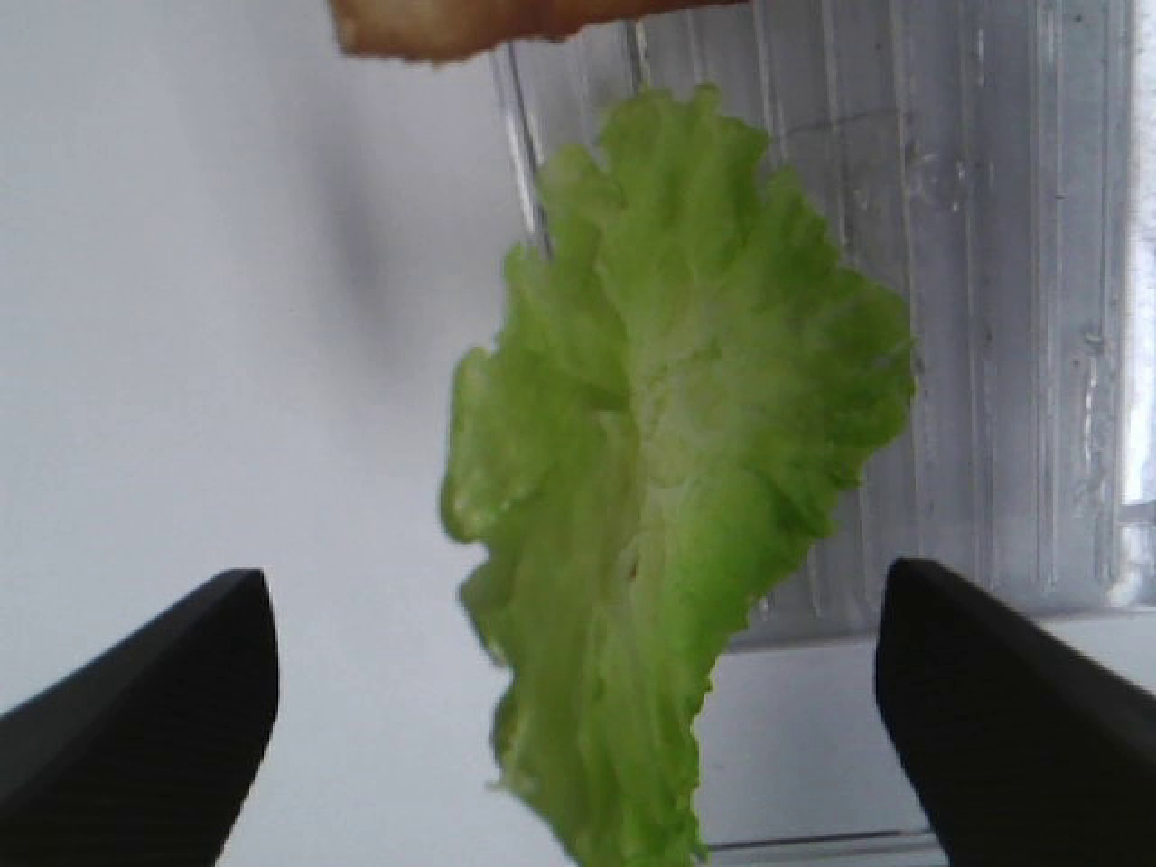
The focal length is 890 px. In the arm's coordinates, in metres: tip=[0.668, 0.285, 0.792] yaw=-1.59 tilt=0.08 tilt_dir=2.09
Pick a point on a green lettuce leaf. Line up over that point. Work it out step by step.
Green lettuce leaf: pixel (689, 383)
Going straight down, the gripper lands at: (574, 628)
Gap right in the image ≈ 0.017 m
Gap up in the image ≈ 0.020 m
Image right, in the arm's axes = (cos(yaw), sin(yaw)) = (cos(-1.59), sin(-1.59)) = (-0.019, -1.000)
Image up, in the arm's axes = (-sin(yaw), cos(yaw)) = (1.000, -0.019)
Move = gap right × image right + gap up × image up = 0.017 × (-0.019, -1.000) + 0.020 × (1.000, -0.019) = (0.020, -0.017) m
New position = tip + move = (0.668, 0.285) + (0.020, -0.017) = (0.688, 0.268) m
Distance to move = √(0.020² + (-0.017)²) = 0.026 m
Lined up already (within 0.02 m)? 0.026 ≥ 0.02, so no
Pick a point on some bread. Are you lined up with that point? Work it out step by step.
Bread: pixel (447, 40)
Going straight down, the gripper lands at: (574, 628)
Gap right in the image ≈ -0.013 m
Gap up in the image ≈ 0.074 m
Image right, in the arm's axes = (cos(yaw), sin(yaw)) = (cos(-1.59), sin(-1.59)) = (-0.019, -1.000)
Image up, in the arm's axes = (-sin(yaw), cos(yaw)) = (1.000, -0.019)
Move = gap right × image right + gap up × image up = -0.013 × (-0.019, -1.000) + 0.074 × (1.000, -0.019) = (0.074, 0.012) m
New position = tip + move = (0.668, 0.285) + (0.074, 0.012) = (0.742, 0.297) m
Distance to move = √(0.074² + 0.012²) = 0.075 m
Lined up (within 0.02 m)? 0.075 ≥ 0.02, so no
